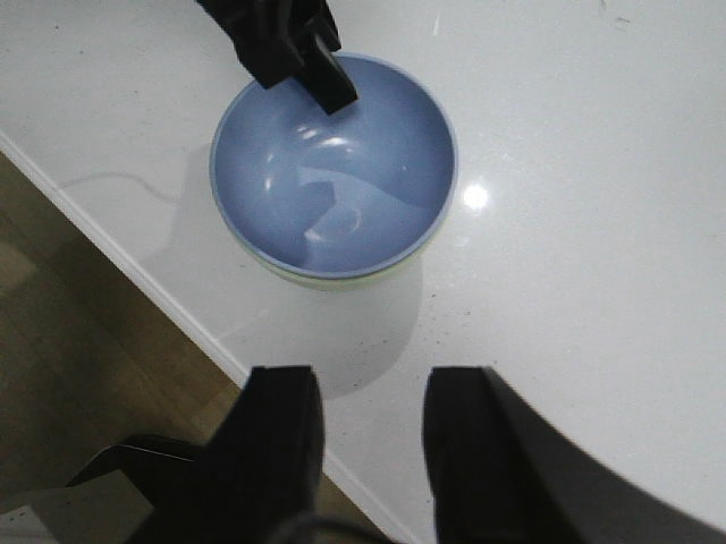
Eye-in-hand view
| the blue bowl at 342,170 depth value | 36.0 cm. |
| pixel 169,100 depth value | 41.4 cm. |
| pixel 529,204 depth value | 37.7 cm. |
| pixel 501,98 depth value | 41.7 cm. |
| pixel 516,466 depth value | 8.3 cm. |
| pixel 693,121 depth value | 40.6 cm. |
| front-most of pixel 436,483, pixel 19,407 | Pixel 436,483. |
